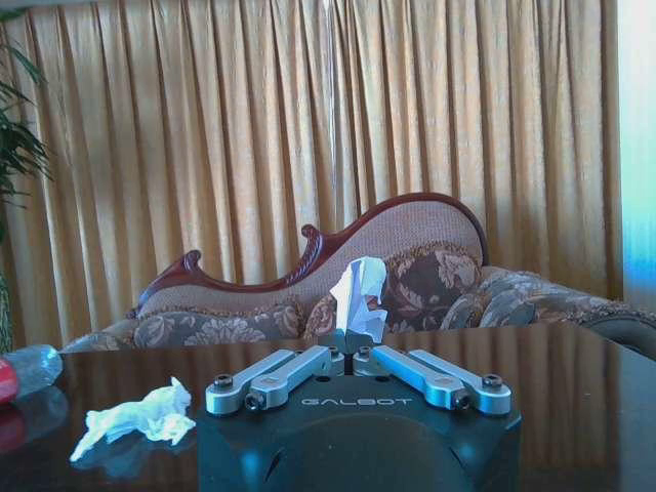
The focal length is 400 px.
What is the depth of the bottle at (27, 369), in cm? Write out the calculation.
Actual span: about 5.9 cm
Opposite edges: (20, 349), (34, 390)
Span in the image = sqrt((34 - 20)^2 + (390 - 349)^2) = 43 px
Depth = focal length * actual span / span in the image = 400 * 5.9 / 43 = 54.9 cm
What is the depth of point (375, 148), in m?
2.401
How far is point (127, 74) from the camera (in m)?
2.375
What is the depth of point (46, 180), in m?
2.429
